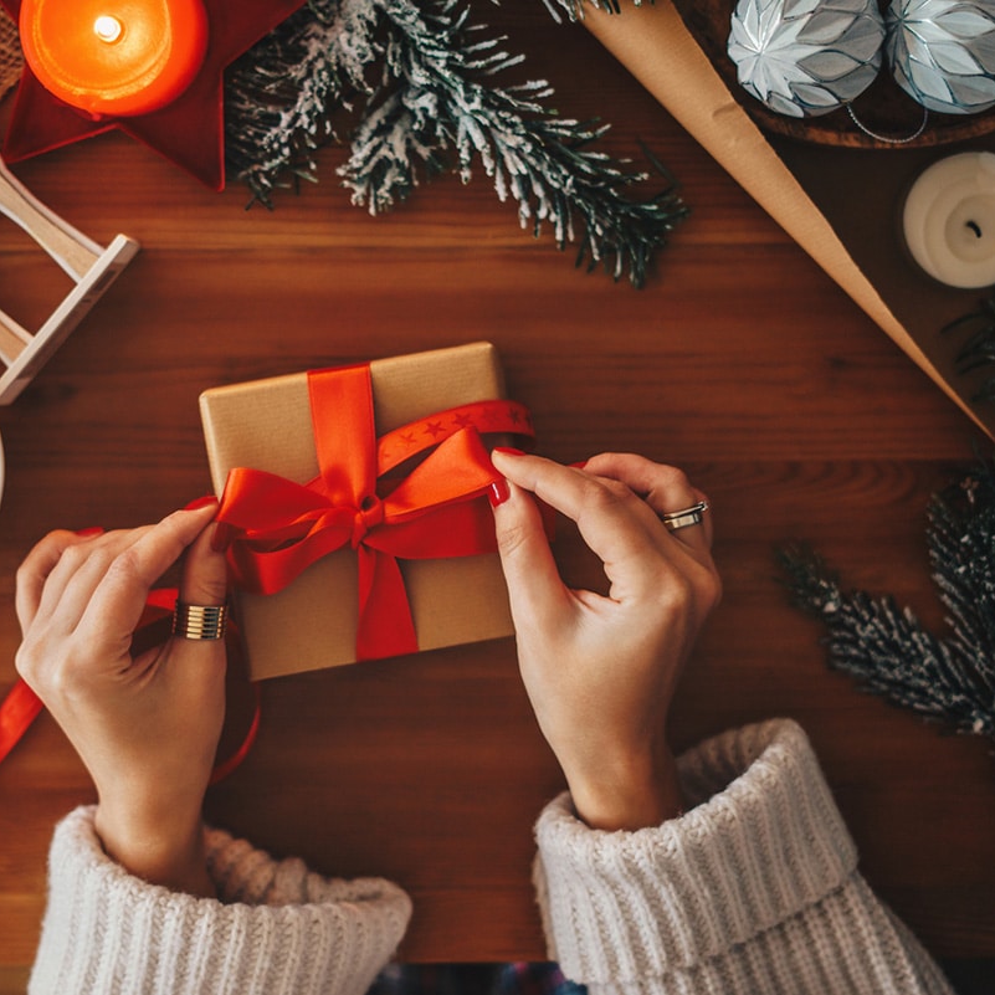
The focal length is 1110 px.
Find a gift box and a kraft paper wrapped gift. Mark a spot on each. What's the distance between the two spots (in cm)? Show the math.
Gift box: pixel (362, 507), depth: about 44.8 cm
Kraft paper wrapped gift: pixel (334, 575), depth: about 46.1 cm
Offset in the image plane: about 3.1 cm
Depth offset = 46.1 - 44.8 = 1.3 cm
Distance = sqrt(offset in the image plane^2 + depth offset^2) = sqrt(3.1^2 + 1.3^2) = 3.4 cm
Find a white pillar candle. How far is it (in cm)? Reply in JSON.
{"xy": [970, 219], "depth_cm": 46.2}
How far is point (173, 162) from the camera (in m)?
0.475
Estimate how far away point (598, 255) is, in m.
0.487
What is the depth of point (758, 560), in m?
0.495
